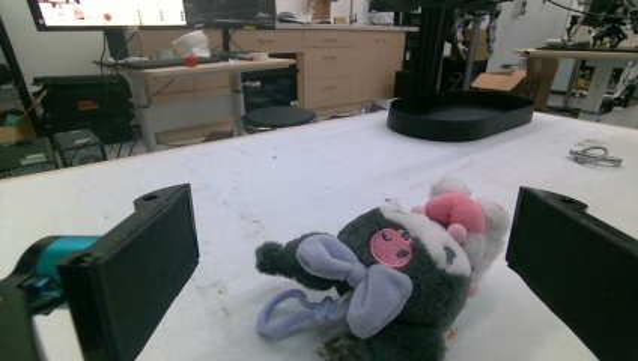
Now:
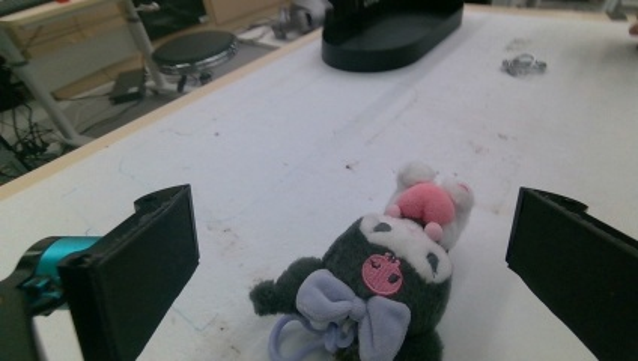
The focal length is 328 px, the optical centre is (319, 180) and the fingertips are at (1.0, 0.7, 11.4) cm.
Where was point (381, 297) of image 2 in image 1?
[384, 265]
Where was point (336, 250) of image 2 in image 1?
[350, 224]
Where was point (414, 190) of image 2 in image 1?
[444, 195]
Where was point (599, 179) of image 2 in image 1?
out of view
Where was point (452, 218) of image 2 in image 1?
[480, 228]
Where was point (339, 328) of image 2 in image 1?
[334, 302]
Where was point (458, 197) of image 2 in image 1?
[490, 213]
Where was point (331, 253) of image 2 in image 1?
[345, 228]
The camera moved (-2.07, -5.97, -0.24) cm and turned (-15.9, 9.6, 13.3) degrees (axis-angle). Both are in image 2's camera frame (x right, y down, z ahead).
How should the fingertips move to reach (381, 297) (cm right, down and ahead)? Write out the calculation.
Same point in image 1: (384, 265)
Lens distortion: small
With the camera's turn undone = (384, 265) rotated by (15.9, -9.6, -13.3) degrees = (334, 162)
Parallax in y = 162 - 297 = -135 px
Pixels from centre = 162 - 180 = -18 px
Depth = (focal length * move down - pixels from centre * move ahead) / parallax = (328 * (-5.97) - (-18) * (-0.24)) / (-135) = (-1958.16 - 4.32) / (-135) = -1962.48 / (-135) = 14.5 cm
Right of the camera = (x - centre x) * depth / focal length = (381 - 319) * 14.5 / 328 = 2.7 cm
Down from the camera = (y - centre y) * depth / focal length = (297 - 180) * 14.5 / 328 = 5.2 cm
From the fingertips = (right, down, depth) - fingertips = (2.7, 5.2, 14.5) - (1.0, 0.7, 11.4) = (1.7, 4.5, 3.1) cm
Between the fingers? no
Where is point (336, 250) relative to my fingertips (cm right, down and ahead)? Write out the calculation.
Same point in image 1: (350, 224)
Lens distortion: small
With the camera's turn undone = (350, 224) rotated by (15.9, -9.6, -13.3) degrees = (294, 131)
Parallax in y = 131 - 250 = -119 px
Pixels from centre = 131 - 180 = -49 px
Depth = (focal length * move down - pixels from centre * move ahead) / parallax = (328 * (-5.97) - (-49) * (-0.24)) / (-119) = (-1958.16 - 11.76) / (-119) = -1969.92 / (-119) = 16.6 cm
Right of the camera = (x - centre x) * depth / focal length = (336 - 319) * 16.6 / 328 = 0.9 cm
Down from the camera = (y - centre y) * depth / focal length = (250 - 180) * 16.6 / 328 = 3.5 cm
From the fingertips = (right, down, depth) - fingertips = (0.9, 3.5, 16.6) - (1.0, 0.7, 11.4) = (-0.1, 2.8, 5.2) cm
Between the fingers? no
